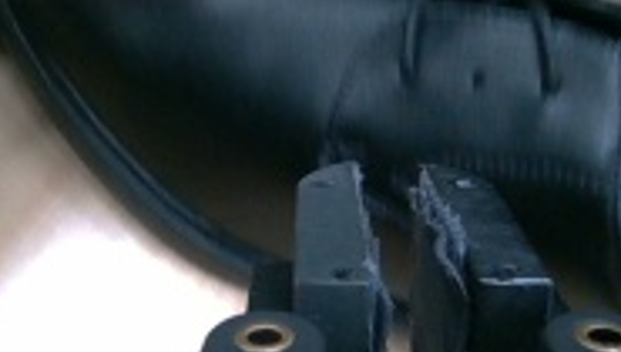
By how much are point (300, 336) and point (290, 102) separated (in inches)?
4.90

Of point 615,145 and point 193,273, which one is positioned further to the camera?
point 193,273

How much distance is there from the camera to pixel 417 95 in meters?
0.18

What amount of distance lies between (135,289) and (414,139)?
0.10 meters

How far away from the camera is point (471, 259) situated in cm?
8.1

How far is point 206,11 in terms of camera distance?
19.9 cm

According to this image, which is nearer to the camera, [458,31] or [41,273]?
[458,31]

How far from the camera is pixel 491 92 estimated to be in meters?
0.18

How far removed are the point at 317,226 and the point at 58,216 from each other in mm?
152

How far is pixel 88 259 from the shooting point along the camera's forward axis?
0.22 metres

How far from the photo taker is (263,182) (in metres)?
0.20

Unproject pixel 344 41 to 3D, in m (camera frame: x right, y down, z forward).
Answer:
(0.009, -0.034, 0.189)

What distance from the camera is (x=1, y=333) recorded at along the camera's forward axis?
0.20 m

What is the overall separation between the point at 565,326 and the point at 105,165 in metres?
0.17

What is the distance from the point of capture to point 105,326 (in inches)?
8.27

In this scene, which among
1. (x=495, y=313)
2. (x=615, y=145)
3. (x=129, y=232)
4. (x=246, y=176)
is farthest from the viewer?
(x=129, y=232)

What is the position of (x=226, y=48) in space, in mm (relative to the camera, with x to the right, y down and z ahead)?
(-22, -34, 196)

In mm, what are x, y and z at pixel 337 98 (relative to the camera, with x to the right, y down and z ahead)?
(7, -19, 186)

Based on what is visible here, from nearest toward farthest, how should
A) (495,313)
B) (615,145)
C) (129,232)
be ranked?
(495,313) → (615,145) → (129,232)

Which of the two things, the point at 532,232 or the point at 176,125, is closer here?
the point at 532,232

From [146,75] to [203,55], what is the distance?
19 mm

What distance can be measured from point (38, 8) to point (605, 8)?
158 millimetres

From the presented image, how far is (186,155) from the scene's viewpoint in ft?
0.69
